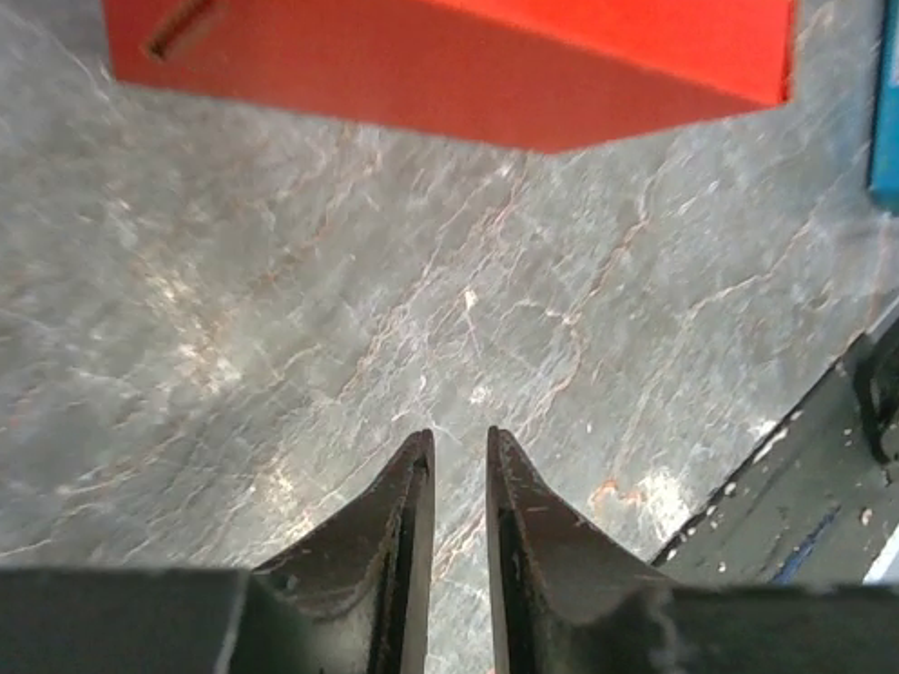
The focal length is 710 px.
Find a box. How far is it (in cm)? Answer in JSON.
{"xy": [457, 31], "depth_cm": 11.9}
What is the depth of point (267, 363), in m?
0.171
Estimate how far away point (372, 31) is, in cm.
11.9
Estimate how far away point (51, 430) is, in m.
0.143
